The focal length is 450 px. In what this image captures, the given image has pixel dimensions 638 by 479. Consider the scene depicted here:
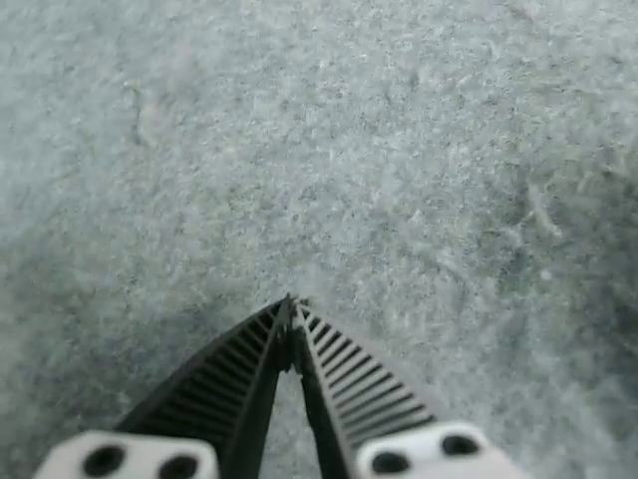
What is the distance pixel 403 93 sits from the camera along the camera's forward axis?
231 millimetres

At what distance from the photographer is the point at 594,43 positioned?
234 millimetres

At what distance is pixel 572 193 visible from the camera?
0.631 ft

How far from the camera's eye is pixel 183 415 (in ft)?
0.275

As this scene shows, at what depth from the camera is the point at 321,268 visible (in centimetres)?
18.8

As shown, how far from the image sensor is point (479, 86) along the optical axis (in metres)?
0.228

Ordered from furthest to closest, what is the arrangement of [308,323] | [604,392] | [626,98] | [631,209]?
[626,98], [631,209], [604,392], [308,323]

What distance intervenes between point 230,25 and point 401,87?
0.115 metres

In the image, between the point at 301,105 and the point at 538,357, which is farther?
the point at 301,105

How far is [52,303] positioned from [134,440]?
146 millimetres

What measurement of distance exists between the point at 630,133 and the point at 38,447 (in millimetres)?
278

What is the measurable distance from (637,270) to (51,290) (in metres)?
0.241

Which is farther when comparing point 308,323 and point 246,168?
point 246,168

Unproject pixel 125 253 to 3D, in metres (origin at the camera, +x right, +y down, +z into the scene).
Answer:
(-0.087, 0.006, 0.202)

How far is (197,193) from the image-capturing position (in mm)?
214

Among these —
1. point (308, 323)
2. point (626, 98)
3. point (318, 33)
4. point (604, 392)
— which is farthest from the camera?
point (318, 33)

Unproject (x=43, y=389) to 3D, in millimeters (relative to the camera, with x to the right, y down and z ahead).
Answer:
(-108, 58, 177)

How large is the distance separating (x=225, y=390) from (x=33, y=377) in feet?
0.430

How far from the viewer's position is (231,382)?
0.310 feet

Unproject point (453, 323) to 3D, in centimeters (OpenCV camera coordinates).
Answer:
(5.1, 3.1, 17.1)

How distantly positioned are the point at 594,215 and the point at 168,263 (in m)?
0.181

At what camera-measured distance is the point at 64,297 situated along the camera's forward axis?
19.5 centimetres
